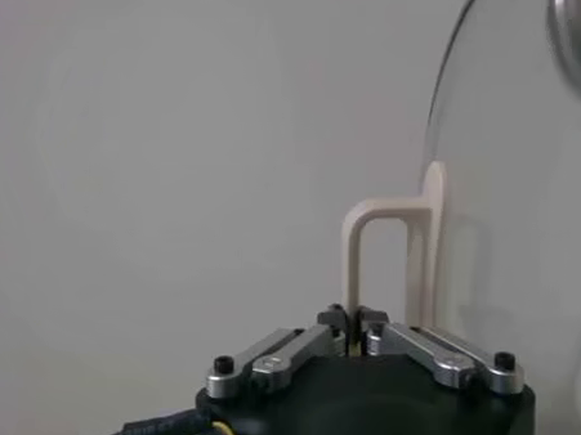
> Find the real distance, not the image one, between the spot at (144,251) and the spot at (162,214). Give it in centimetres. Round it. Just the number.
7
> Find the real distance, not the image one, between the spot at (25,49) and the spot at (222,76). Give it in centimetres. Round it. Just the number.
26
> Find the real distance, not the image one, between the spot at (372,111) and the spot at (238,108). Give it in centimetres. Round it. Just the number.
17
